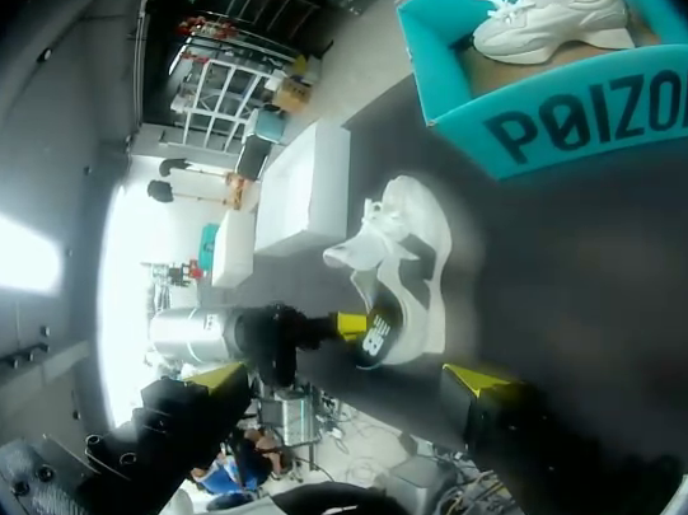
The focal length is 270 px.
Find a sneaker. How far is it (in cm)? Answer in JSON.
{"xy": [399, 249], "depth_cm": 35.7}
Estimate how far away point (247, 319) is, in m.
0.36
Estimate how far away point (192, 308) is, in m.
0.40
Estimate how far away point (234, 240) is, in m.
1.17
